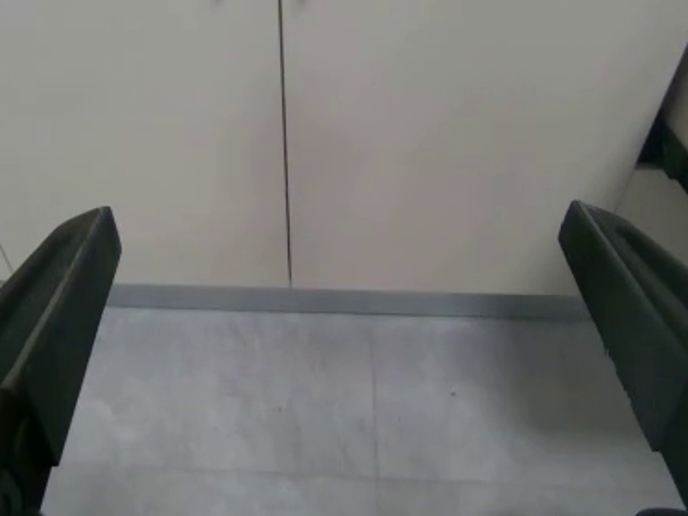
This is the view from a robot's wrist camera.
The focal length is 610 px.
the surface at [419, 404] range from camera ... 90.3 cm
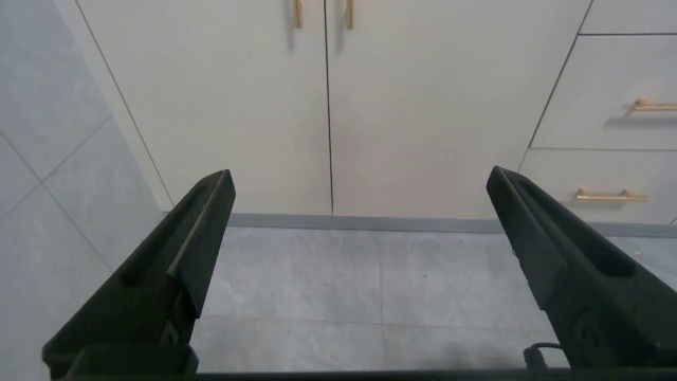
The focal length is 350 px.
the surface at [3, 52] range from camera ... 48.3 cm
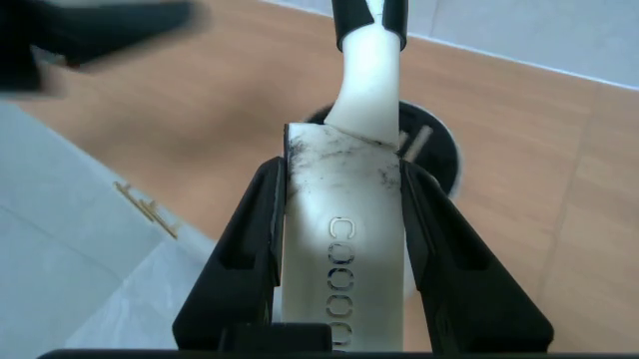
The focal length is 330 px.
the surface at [63, 86] range from camera ... 82.0 cm
